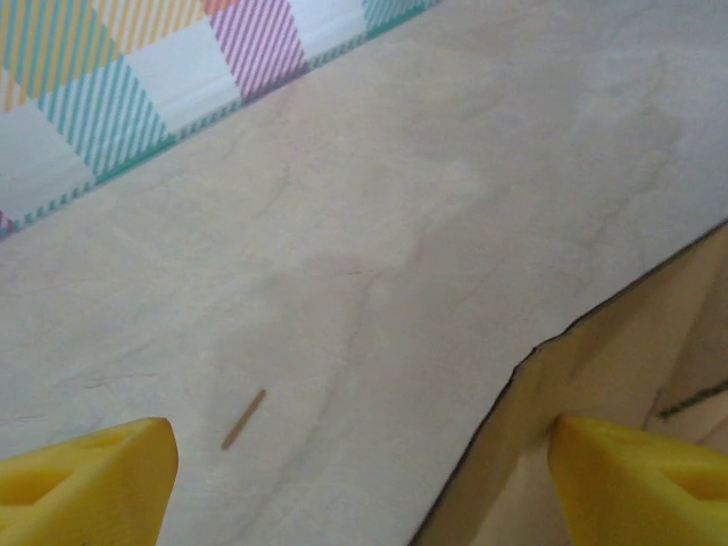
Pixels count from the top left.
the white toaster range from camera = not in this picture
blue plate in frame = no
depth to the small wooden stick = 26.3cm
